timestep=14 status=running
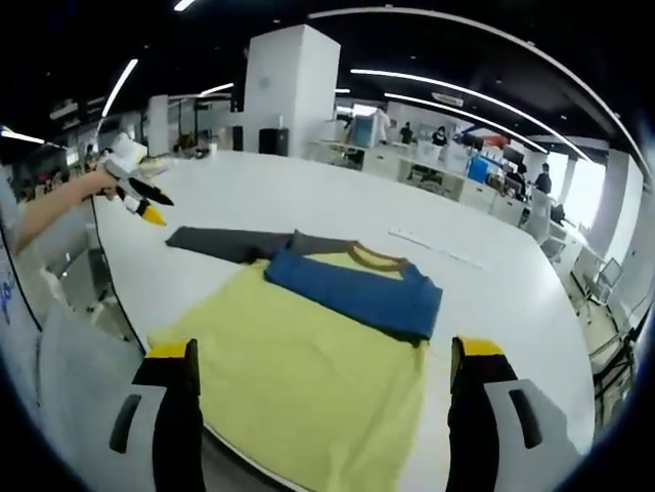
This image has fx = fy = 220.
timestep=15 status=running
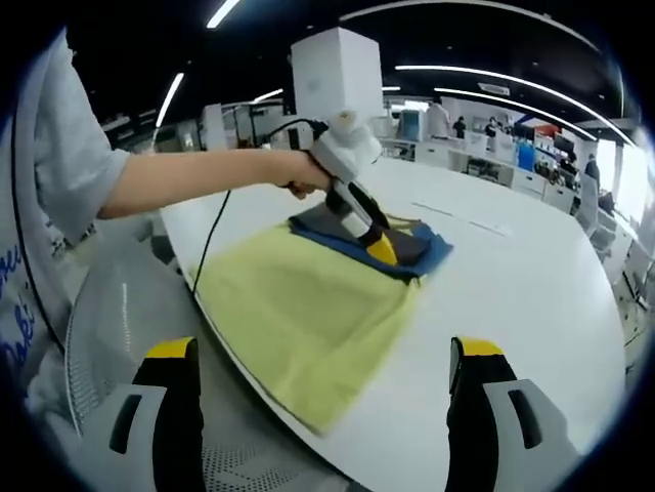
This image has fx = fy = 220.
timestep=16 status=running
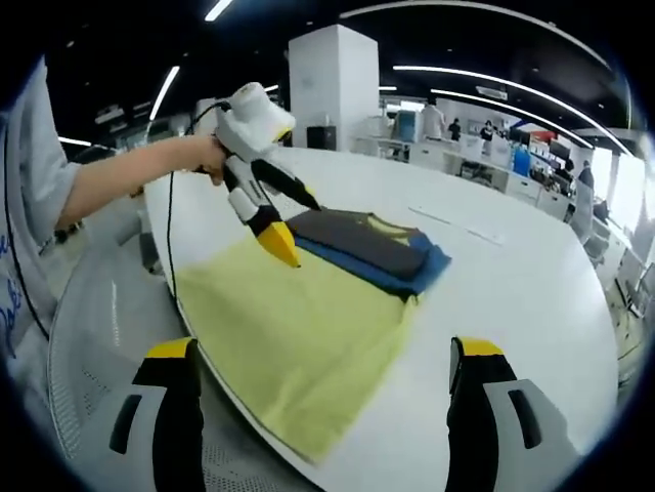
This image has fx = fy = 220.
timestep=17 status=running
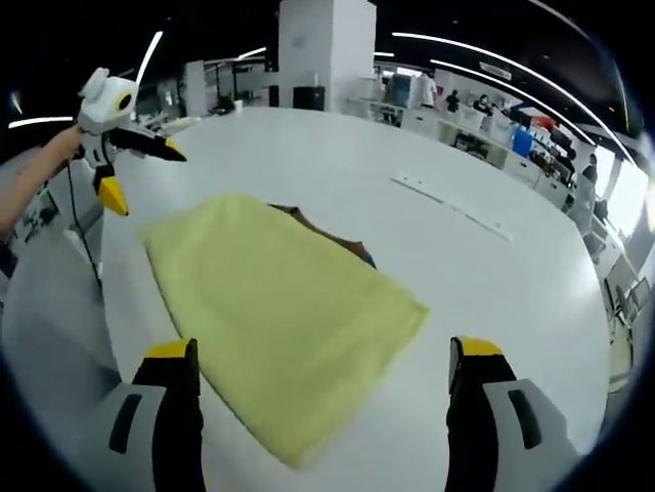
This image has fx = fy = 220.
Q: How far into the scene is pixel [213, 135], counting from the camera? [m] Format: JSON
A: {"estimate_m": 0.762}
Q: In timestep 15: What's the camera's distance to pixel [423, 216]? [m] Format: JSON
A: {"estimate_m": 0.501}
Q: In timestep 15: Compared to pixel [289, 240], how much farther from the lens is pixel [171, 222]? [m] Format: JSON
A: {"estimate_m": 0.169}
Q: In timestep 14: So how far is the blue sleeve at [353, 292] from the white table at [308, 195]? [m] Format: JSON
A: {"estimate_m": 0.475}
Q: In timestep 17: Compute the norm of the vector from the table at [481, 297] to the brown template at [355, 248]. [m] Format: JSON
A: {"estimate_m": 0.184}
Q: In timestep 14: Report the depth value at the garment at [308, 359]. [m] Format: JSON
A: {"estimate_m": 0.250}
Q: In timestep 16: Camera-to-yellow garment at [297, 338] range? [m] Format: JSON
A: {"estimate_m": 0.242}
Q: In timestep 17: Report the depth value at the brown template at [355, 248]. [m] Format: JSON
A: {"estimate_m": 0.271}
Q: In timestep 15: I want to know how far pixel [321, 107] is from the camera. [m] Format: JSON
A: {"estimate_m": 2.696}
